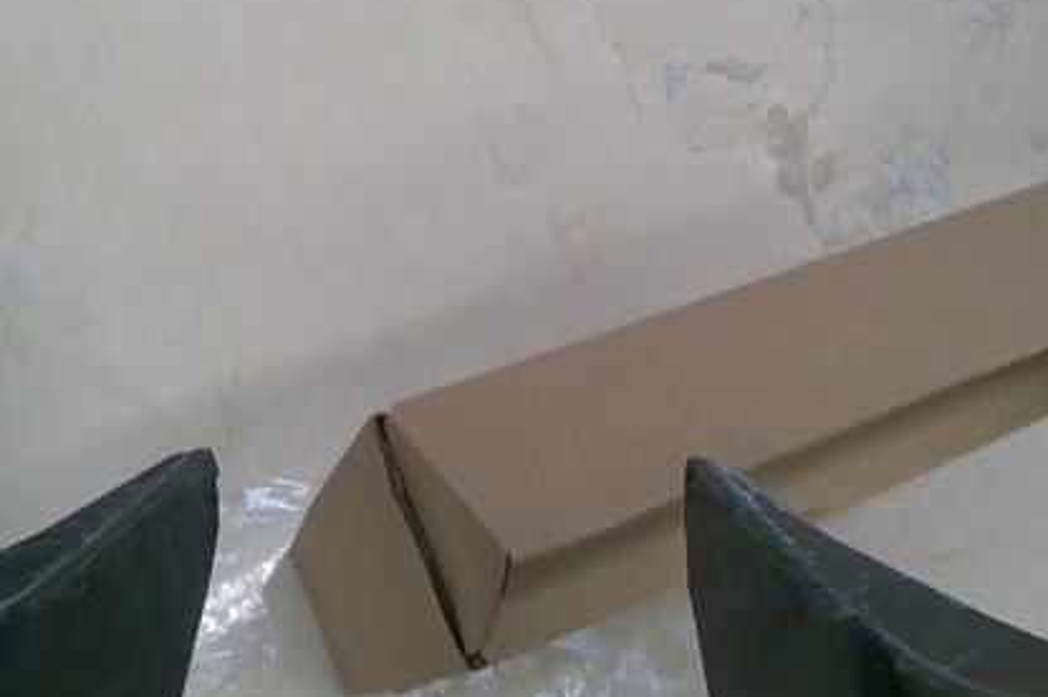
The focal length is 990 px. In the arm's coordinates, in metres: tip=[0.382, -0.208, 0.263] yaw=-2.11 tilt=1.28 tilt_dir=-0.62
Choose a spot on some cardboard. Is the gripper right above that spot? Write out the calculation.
Cardboard: at (498, 513)
Going straight down, the gripper lands at: (299, 644)
Gap right in the picture ≈ 0.024 m
Gap up in the picture ≈ 0.007 m
Picture right, in the arm's axes = (cos(yaw), sin(yaw)) = (cos(-2.11), sin(-2.11)) = (-0.513, -0.858)
Picture up, in the arm's axes = (-sin(yaw), cos(yaw)) = (0.858, -0.513)
Move = gap right × picture right + gap up × picture up = 0.024 × (-0.513, -0.858) + 0.007 × (0.858, -0.513) = (-0.006, -0.024) m
Target = tip + move = (0.382, -0.208) + (-0.006, -0.024) = (0.376, -0.232) m
Length of the move = √((-0.006)² + (-0.024)²) = 0.025 m
Lined up (within 0.02 m)? 0.025 ≥ 0.02, so no
